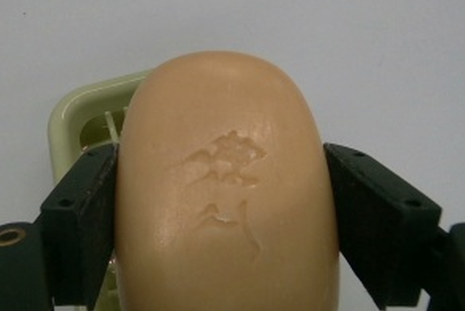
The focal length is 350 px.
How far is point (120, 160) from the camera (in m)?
0.088
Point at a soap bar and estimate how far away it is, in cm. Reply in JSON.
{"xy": [228, 254], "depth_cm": 7.2}
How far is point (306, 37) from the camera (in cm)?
20.1
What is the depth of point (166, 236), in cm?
7.4
